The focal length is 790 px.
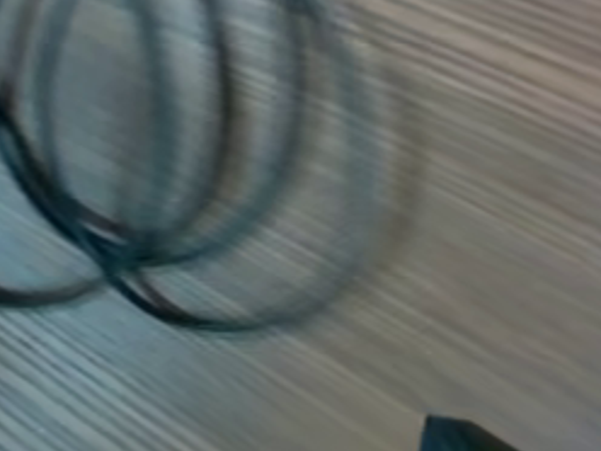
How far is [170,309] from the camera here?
0.242 metres

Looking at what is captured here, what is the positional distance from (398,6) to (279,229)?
0.067 m

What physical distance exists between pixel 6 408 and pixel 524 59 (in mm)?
204

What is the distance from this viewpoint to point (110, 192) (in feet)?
0.788

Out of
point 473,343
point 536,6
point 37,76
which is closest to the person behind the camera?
point 536,6

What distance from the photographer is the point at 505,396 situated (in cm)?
21.7

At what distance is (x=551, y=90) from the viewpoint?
19.7 cm

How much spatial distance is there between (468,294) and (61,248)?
12.4 cm

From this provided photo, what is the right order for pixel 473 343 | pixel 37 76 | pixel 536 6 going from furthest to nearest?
pixel 37 76 → pixel 473 343 → pixel 536 6

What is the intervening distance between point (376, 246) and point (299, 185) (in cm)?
2.6

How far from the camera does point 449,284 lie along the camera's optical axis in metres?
0.215

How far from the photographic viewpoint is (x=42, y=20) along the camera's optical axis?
9.21 inches

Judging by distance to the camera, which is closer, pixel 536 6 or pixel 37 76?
pixel 536 6

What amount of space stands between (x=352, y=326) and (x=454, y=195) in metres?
0.045

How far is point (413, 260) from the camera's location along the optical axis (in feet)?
0.709

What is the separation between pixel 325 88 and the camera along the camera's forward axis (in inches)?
8.36

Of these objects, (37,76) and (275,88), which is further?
(37,76)

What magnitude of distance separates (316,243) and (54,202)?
0.087 metres

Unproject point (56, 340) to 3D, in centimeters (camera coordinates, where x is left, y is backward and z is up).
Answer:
(8.2, -26.0, -4.0)

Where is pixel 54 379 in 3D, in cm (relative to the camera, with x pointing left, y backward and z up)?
(8.4, -26.4, -5.3)

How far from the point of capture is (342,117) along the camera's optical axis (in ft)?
0.698

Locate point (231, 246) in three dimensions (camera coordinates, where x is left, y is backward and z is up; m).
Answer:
(0.021, -0.231, -0.006)

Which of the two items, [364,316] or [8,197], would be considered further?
[8,197]
